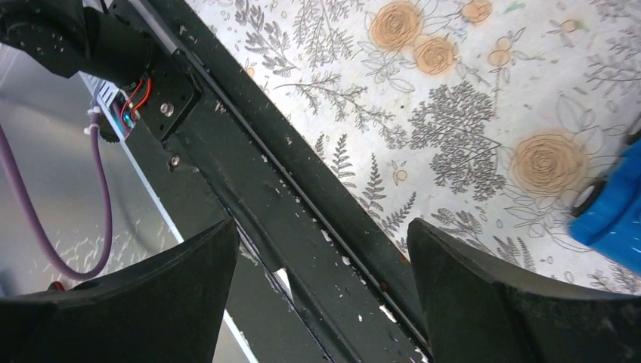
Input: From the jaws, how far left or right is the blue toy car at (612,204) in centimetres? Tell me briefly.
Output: About 14.7 centimetres to the right, I think.
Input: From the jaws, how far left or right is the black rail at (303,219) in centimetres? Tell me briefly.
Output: About 1.6 centimetres to the left, I think.
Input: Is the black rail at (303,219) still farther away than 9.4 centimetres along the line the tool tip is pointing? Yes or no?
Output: no
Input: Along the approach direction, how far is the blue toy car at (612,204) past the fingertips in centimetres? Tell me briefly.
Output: 1.6 centimetres ahead.
